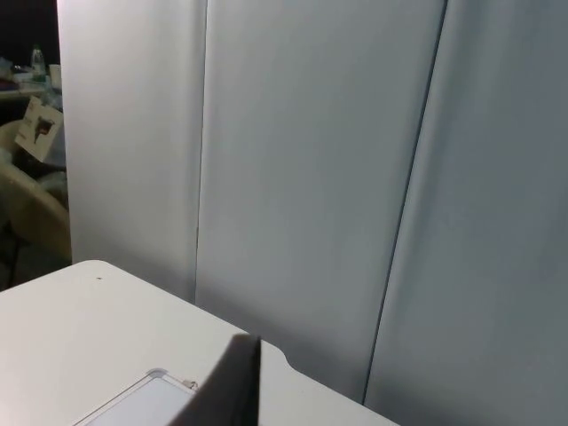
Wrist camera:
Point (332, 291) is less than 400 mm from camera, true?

no

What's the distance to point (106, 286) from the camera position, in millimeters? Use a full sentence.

Point (106, 286) appears at a camera distance of 1052 mm.

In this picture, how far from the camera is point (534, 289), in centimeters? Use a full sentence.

Point (534, 289) has a depth from the camera of 68.1 cm.

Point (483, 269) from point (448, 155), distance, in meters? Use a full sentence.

The actual distance between point (483, 269) and point (448, 155) is close to 0.156 m.

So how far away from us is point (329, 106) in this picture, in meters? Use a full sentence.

The range from the camera to point (329, 106) is 0.780 m.

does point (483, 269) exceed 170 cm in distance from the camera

no

